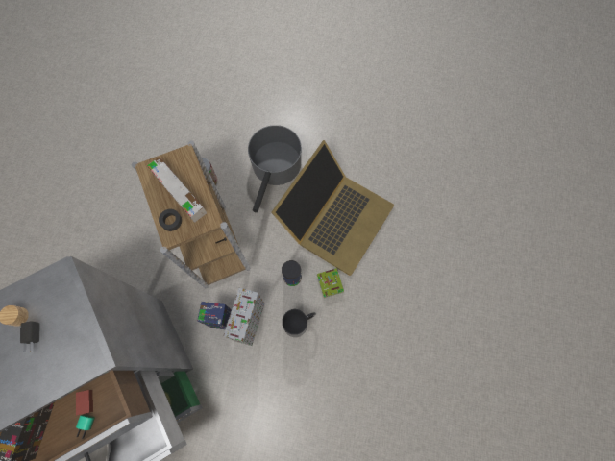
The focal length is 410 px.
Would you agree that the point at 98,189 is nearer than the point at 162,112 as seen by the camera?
Yes

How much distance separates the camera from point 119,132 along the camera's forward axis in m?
1.68

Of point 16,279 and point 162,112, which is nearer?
point 16,279

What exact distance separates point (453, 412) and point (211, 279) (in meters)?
0.92

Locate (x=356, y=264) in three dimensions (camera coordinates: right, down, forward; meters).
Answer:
(0.175, 0.123, 1.489)

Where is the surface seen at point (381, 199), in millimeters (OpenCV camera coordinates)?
(281, -119, 1573)

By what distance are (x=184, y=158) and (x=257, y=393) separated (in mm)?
788

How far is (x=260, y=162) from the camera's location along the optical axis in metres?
1.63

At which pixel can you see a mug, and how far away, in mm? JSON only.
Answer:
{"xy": [296, 322], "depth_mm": 1429}

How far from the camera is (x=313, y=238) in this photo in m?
1.52

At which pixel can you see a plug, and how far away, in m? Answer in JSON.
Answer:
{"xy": [85, 424], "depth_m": 0.893}

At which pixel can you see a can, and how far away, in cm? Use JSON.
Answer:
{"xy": [291, 273], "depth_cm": 136.6}

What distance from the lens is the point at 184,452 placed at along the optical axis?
130.0 cm

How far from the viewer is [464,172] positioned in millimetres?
1624

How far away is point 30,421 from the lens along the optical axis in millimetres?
856

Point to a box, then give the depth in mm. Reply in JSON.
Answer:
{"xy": [244, 317], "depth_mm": 1232}

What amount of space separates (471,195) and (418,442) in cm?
90.1

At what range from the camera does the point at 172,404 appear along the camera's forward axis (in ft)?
4.37

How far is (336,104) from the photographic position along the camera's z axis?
1727mm

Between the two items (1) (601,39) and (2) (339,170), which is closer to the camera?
(2) (339,170)

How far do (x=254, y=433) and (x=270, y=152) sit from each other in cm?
101.9
